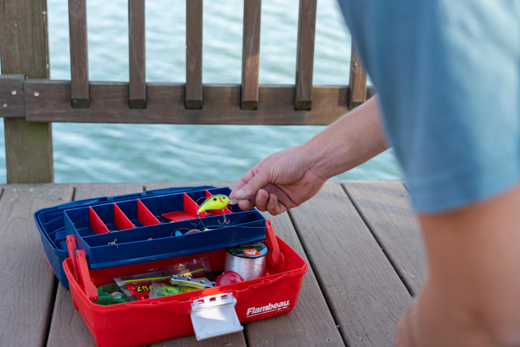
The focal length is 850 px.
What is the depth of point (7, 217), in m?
1.435
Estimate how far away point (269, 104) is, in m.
1.672
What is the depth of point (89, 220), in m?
1.274
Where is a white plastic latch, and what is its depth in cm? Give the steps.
Position in the image: (215, 315)
Opposite edges: (191, 322), (235, 311)
Apparent span = sqrt((235 - 191)^2 + (322 - 311)^2) = 45 px
Real span ≈ 5.9 cm
Distance from the camera = focal length * real span / apparent span = 850 * 5.9 / 45 = 111.4 cm
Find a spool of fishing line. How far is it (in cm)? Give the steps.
Position in the image: (247, 260)
Opposite edges: (225, 263), (264, 257)
Apparent span = sqrt((264 - 225)^2 + (263 - 257)^2) = 39 px
Real span ≈ 5.6 cm
Distance from the camera = focal length * real span / apparent span = 850 * 5.6 / 39 = 122.1 cm
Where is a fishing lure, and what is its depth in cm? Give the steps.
Position in the image: (217, 205)
Opposite edges: (196, 211), (246, 198)
Apparent span = sqrt((246 - 196)^2 + (211 - 198)^2) = 52 px
Real span ≈ 7.6 cm
Distance from the camera = focal length * real span / apparent span = 850 * 7.6 / 52 = 124.2 cm
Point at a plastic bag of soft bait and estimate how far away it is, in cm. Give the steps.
Position in the image: (160, 275)
Opposite edges: (120, 287), (209, 263)
Apparent span = sqrt((209 - 120)^2 + (287 - 263)^2) = 92 px
Real span ≈ 12.9 cm
Distance from the camera = focal length * real span / apparent span = 850 * 12.9 / 92 = 119.2 cm
